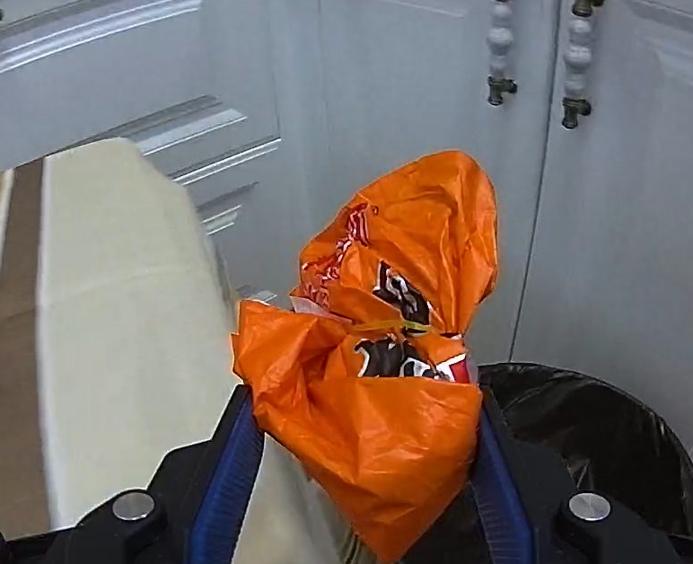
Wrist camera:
The real-world distance between the spot at pixel 527,326 and the spot at pixel 563,63 is approximately 297mm.
A straight line from the spot at pixel 410,234 to the spot at pixel 10,269 would be 260mm long.
The spot at pixel 149,392 appears at a camera distance of 209mm.
Of the pair the spot at pixel 682,339 and the spot at pixel 410,234, the one farther out is the spot at pixel 682,339.
The spot at pixel 527,326 is at a depth of 588mm.
When the spot at pixel 563,63 and the spot at pixel 10,269 are compared by distance to the camera, the closer is the spot at pixel 10,269.
distance from the spot at pixel 149,392 to the spot at pixel 625,97 is roughly 385mm
